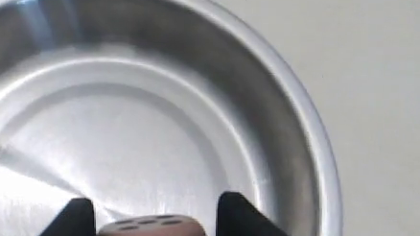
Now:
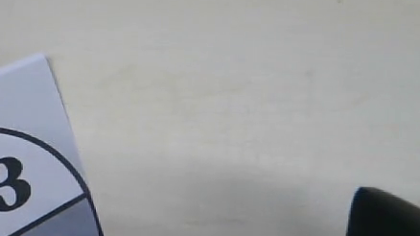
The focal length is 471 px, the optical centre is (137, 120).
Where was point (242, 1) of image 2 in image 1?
out of view
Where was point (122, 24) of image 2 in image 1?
out of view
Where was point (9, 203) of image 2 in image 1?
out of view
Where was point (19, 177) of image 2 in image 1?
out of view
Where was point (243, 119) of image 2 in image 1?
out of view
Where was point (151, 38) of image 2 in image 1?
out of view
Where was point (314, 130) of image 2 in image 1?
out of view
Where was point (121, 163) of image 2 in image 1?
out of view
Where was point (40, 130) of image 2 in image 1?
out of view
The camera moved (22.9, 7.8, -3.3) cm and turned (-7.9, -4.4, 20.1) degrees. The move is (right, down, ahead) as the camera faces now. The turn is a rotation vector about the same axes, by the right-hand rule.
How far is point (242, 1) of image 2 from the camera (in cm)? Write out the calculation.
Same point in image 1: out of view, so can't triangulate
Depth ≈ 20.0 cm
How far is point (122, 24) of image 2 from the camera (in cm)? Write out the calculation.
Same point in image 1: out of view, so can't triangulate
Depth ≈ 20.8 cm
